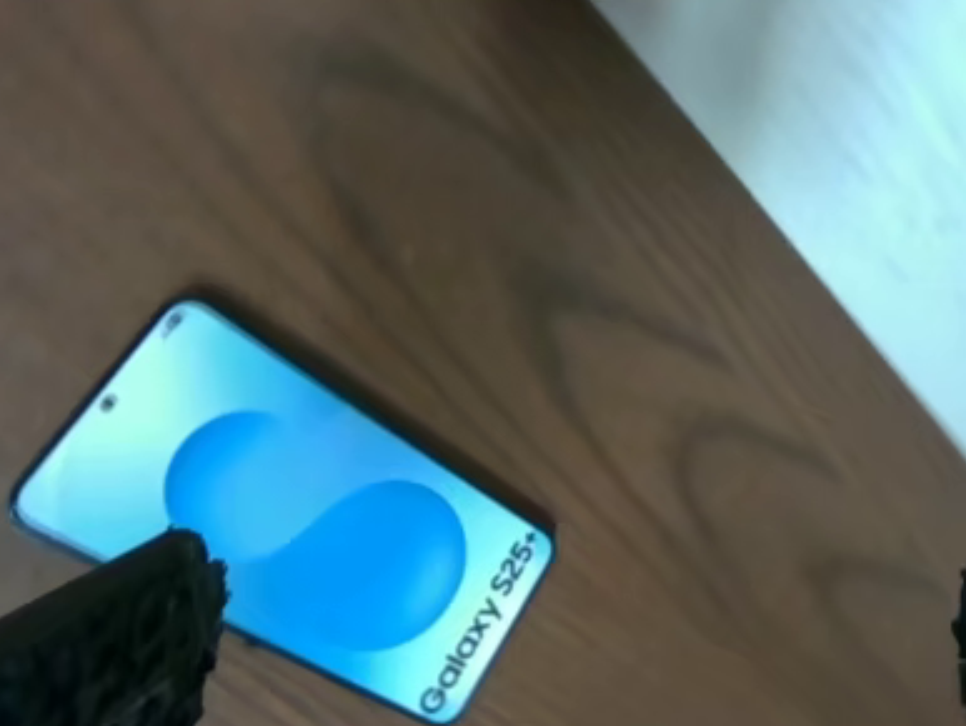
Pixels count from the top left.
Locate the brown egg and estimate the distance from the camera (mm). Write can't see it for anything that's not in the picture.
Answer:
can't see it
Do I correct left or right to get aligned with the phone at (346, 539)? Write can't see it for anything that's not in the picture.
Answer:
left
